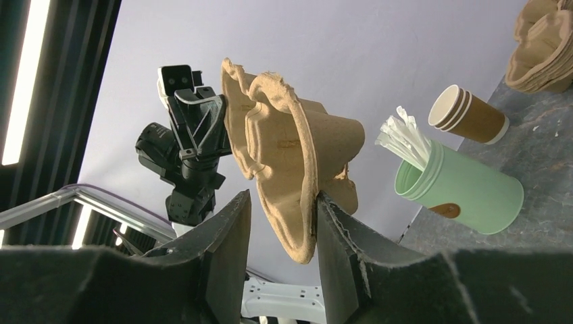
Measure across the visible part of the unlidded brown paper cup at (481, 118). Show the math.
Real size ≈ 7.0 cm
Opposite edges: (468, 138), (490, 105)
Apparent size = √((490 − 468)² + (138 − 105)²) = 40 px
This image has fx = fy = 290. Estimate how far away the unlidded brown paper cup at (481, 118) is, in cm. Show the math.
Distance = focal length × real size ÷ apparent size = 290 × 7.0 ÷ 40 = 50.8 cm
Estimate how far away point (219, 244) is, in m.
0.080
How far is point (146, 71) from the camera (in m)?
0.804
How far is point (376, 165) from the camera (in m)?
0.792
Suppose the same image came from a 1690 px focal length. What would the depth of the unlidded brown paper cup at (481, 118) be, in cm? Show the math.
Distance = focal length × real size ÷ apparent size = 1690 × 7.0 ÷ 40 = 295.8 cm
